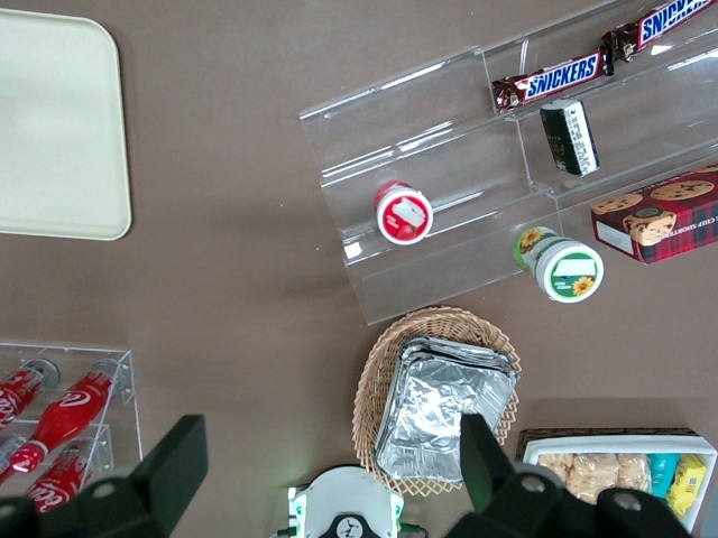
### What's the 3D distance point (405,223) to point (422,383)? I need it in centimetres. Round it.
Somewhere around 24 centimetres.

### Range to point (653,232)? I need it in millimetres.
Looks like 395 millimetres.

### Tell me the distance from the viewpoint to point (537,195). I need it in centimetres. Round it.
51 centimetres, roughly.

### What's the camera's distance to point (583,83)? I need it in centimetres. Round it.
Its depth is about 48 centimetres.

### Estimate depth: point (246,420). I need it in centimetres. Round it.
The depth is 67 centimetres.

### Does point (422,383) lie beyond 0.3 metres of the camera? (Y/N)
Y

